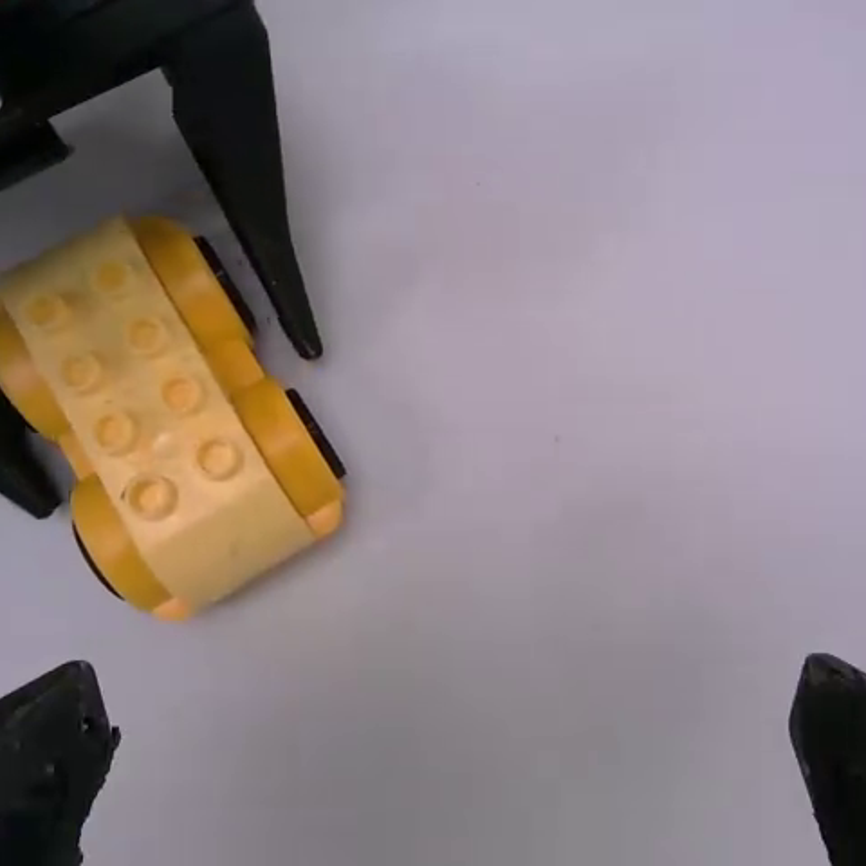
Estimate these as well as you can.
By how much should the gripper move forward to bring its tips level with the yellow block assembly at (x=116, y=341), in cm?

Roughly 7.7 cm

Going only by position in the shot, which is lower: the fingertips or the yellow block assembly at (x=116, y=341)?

The fingertips

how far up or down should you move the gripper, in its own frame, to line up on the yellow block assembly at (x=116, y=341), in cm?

Up 2.5 cm

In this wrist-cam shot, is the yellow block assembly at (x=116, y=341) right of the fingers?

Nope

